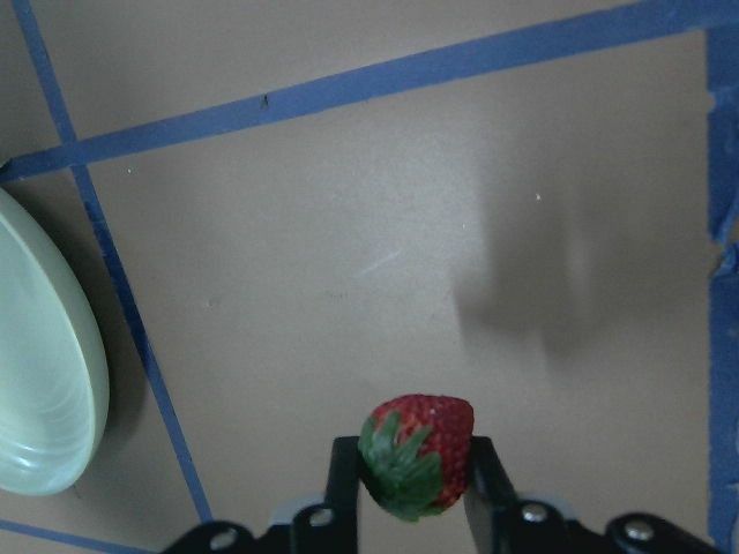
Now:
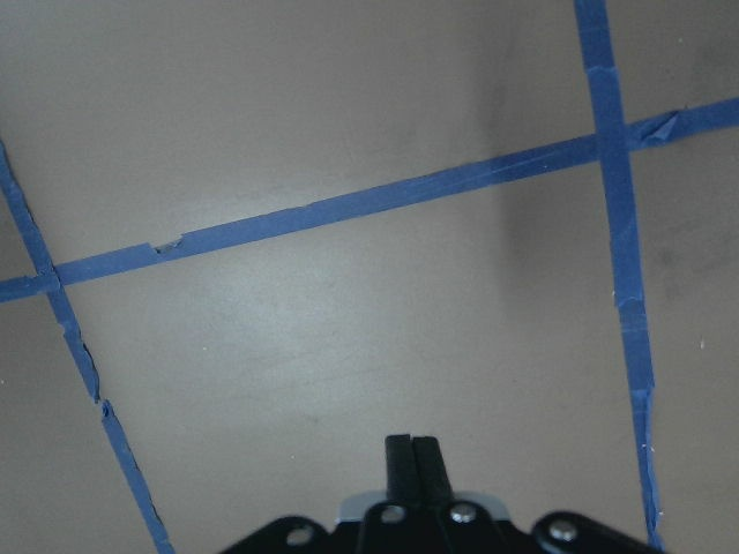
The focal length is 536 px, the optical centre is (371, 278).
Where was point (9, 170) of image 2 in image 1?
out of view
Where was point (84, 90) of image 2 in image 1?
out of view
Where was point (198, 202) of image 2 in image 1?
out of view
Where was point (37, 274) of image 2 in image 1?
out of view
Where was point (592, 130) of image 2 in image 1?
out of view
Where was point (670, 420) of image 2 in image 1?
out of view
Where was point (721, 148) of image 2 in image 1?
out of view
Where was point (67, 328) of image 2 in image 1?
[717, 103]
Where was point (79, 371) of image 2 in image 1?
[700, 187]
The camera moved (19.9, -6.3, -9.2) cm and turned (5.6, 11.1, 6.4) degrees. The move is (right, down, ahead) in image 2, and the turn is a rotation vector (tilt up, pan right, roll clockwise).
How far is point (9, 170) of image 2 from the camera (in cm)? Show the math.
Match in image 1: out of view, so can't triangulate
Depth ≈ 23.0 cm
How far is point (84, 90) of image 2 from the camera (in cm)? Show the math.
Match in image 1: out of view, so can't triangulate
Depth ≈ 21.5 cm
